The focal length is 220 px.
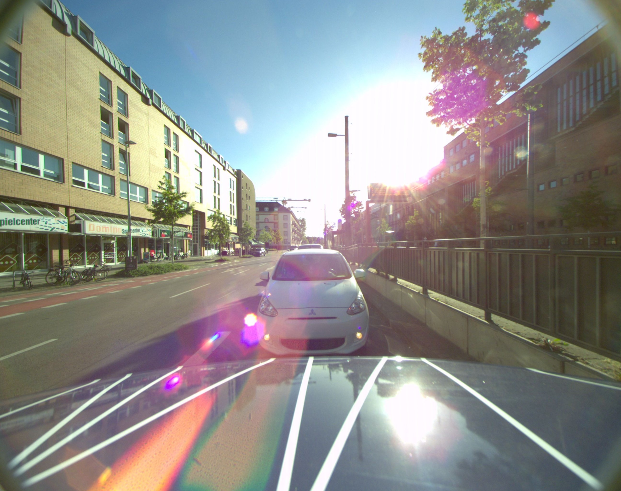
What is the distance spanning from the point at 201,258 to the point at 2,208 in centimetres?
1969

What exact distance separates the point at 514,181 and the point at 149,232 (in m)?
49.1

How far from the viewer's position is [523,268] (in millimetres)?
2058

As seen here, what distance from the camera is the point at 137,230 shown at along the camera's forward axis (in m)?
21.0

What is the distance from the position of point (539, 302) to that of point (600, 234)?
102ft

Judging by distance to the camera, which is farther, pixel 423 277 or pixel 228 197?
pixel 228 197

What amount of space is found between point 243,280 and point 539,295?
10.9 m

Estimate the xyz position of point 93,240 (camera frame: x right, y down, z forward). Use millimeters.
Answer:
(-18277, -614, 18269)

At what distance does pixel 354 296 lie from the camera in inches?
129

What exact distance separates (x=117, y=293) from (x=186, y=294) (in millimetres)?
3290

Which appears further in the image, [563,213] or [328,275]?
[563,213]

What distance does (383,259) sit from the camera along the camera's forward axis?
6.15m

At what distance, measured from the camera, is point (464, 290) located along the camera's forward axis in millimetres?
2832

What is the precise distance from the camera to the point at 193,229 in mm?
35961

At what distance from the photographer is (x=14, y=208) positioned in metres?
12.8

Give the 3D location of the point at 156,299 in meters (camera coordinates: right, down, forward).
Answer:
(-5.45, 1.81, 7.66)

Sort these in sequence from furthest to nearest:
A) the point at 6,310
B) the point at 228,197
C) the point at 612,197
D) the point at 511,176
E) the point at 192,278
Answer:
the point at 228,197 > the point at 511,176 > the point at 612,197 > the point at 192,278 > the point at 6,310

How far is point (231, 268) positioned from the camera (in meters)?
19.0

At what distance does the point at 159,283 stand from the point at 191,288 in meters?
3.50

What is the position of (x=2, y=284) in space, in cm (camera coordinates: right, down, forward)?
(-1591, 189, 1122)

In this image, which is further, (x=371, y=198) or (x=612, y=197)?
(x=612, y=197)

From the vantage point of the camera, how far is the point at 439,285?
341 cm

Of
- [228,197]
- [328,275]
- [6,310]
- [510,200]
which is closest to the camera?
[328,275]
